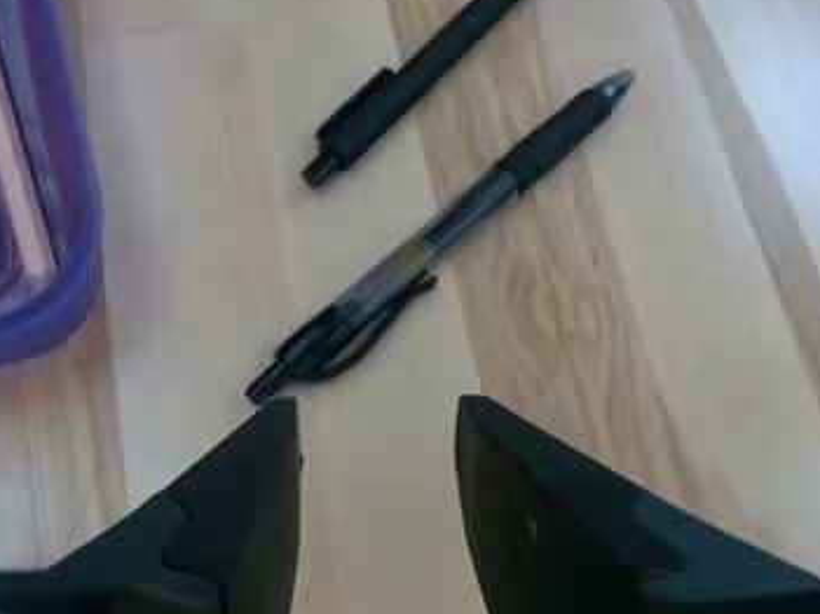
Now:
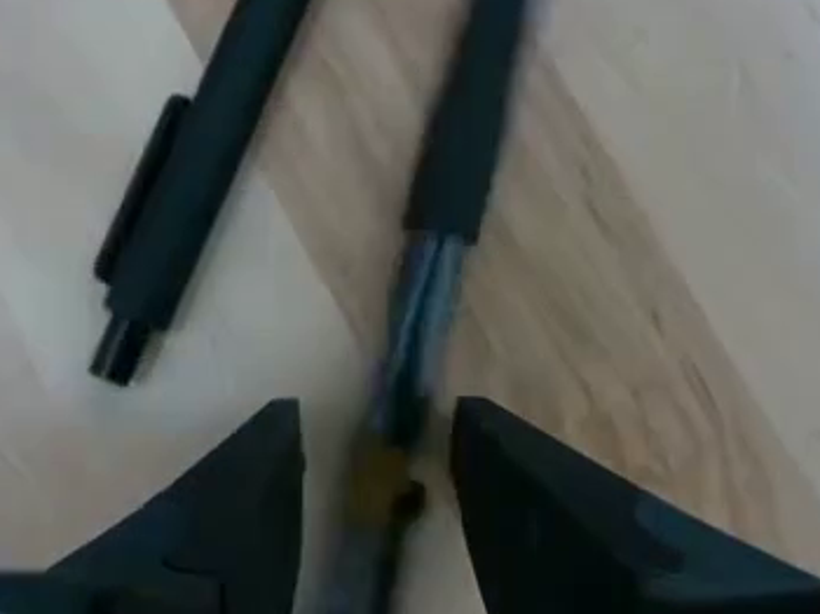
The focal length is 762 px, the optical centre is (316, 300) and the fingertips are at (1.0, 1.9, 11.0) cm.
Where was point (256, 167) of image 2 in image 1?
[415, 120]
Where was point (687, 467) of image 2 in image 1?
[593, 339]
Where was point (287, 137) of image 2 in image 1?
[433, 113]
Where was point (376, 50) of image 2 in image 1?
[492, 96]
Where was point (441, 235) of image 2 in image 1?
[503, 181]
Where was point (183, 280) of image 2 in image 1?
[362, 151]
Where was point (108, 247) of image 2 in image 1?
[327, 125]
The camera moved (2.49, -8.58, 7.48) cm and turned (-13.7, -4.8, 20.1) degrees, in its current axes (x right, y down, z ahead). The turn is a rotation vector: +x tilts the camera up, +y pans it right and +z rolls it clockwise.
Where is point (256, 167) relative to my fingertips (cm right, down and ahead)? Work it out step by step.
Same point in image 1: (415, 120)
Lens distortion: small
Without the rotation = (415, 120) rotated by (13.7, 4.8, -20.1) degrees = (383, -126)
Parallax in y = -126 − 167 = -293 px
Pixels from centre = -126 − 300 = -426 px
Depth = (focal length × move down − pixels from centre × move ahead) ÷ parallax = (762 × (-8.58) − (-426) × 7.48) ÷ (-293) = (-6537.96 − (-3186.48)) ÷ (-293) = -3351.48 ÷ (-293) = 11.4 cm
Right of the camera = (x − centre x) × depth ÷ focal length = (256 − 316) × 11.4 ÷ 762 = -0.9 cm
Down from the camera = (y − centre y) × depth ÷ focal length = (167 − 300) × 11.4 ÷ 762 = -2.0 cm
Offset = (right, down, depth) − fingertips = (-0.9, -2.0, 11.4) − (1.0, 1.9, 11.0) = (-1.9, -3.9, 0.4) cm
Between the fingers? no
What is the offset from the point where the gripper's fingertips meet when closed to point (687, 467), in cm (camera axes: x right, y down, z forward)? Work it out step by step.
Same point in image 1: (593, 339)
Lens distortion: small
Without the rotation = (593, 339) rotated by (13.7, 4.8, -20.1) degrees = (640, 40)
Parallax in y = 40 − 467 = -427 px
Pixels from centre = 40 − 300 = -260 px
Depth = (focal length × move down − pixels from centre × move ahead) ÷ parallax = (762 × (-8.58) − (-260) × 7.48) ÷ (-427) = (-6537.96 − (-1944.8)) ÷ (-427) = -4593.16 ÷ (-427) = 10.8 cm
Right of the camera = (x − centre x) × depth ÷ focal length = (687 − 316) × 10.8 ÷ 762 = 5.3 cm
Down from the camera = (y − centre y) × depth ÷ focal length = (467 − 300) × 10.8 ÷ 762 = 2.4 cm
Offset = (right, down, depth) − fingertips = (5.3, 2.4, 10.8) − (1.0, 1.9, 11.0) = (4.3, 0.5, -0.2) cm
Between the fingers? maybe
